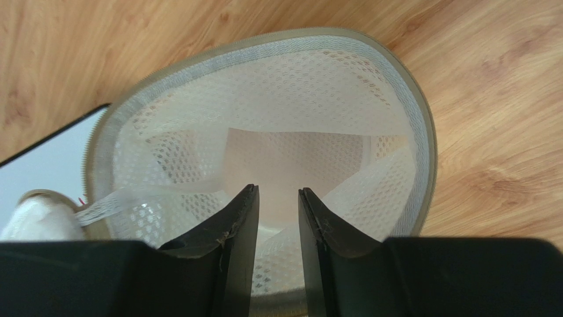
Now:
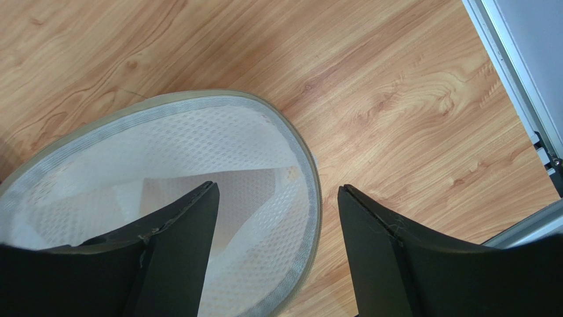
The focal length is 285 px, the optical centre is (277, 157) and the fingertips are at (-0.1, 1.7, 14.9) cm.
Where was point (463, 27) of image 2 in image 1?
out of view
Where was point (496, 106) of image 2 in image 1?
out of view
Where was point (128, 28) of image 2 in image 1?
out of view
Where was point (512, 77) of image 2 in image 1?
out of view
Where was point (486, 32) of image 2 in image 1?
out of view
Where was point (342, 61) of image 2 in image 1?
out of view
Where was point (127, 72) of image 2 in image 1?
[221, 25]
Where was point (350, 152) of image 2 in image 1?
[465, 114]
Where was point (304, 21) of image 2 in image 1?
out of view
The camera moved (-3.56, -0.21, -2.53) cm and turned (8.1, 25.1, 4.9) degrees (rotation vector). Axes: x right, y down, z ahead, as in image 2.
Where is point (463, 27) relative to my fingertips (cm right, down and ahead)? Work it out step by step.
Match in image 1: out of view, so can't triangulate
Depth ≈ 24.7 cm
Right of the camera ≈ 16.4 cm
Down from the camera ≈ -11.4 cm
From the fingertips = (right, down, depth) - fingertips = (16.4, -11.4, 24.7) - (-0.1, 1.7, 14.9) = (16.5, -13.1, 9.8) cm
If I closed now, would that point be between the fingertips? no
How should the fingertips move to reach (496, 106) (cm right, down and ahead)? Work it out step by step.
Match in image 1: out of view, so can't triangulate
Depth ≈ 26.9 cm
Right of the camera ≈ 21.0 cm
Down from the camera ≈ -4.9 cm
From the fingertips = (right, down, depth) - fingertips = (21.0, -4.9, 26.9) - (-0.1, 1.7, 14.9) = (21.1, -6.6, 12.0) cm
If I closed now, would that point be between the fingertips? no
